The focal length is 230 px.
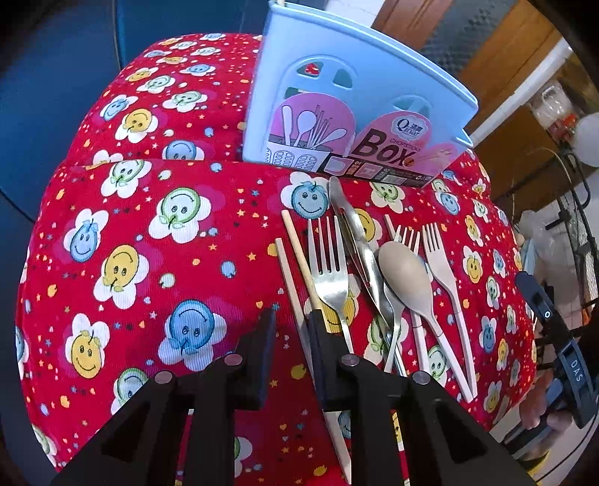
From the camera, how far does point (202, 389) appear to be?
0.202 ft

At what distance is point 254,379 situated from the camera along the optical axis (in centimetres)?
7.3

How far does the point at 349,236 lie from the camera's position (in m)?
0.151

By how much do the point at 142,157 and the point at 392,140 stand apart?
19.1cm

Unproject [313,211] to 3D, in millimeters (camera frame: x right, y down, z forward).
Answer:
(13, -30, 152)

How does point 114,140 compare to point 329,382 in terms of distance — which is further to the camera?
point 114,140

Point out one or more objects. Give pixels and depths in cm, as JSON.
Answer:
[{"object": "metal fork", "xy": [329, 276], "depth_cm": 14.1}, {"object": "red smiley tablecloth", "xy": [149, 242], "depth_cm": 12.0}, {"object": "beige spoon", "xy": [405, 274], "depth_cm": 13.9}]

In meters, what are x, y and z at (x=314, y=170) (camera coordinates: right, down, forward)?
(0.015, -0.065, 0.165)

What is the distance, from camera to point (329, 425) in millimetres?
111

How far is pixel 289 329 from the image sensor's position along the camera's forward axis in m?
0.126

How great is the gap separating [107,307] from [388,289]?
17.6cm

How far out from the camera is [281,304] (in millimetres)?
129

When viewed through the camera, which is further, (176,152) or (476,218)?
(476,218)

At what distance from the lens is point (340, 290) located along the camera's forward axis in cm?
13.9

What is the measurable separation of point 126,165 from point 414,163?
0.227m

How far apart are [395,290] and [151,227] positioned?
0.160m

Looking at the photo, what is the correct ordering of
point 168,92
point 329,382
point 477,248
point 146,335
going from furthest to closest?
point 477,248 → point 168,92 → point 146,335 → point 329,382

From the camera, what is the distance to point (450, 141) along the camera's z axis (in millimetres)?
137
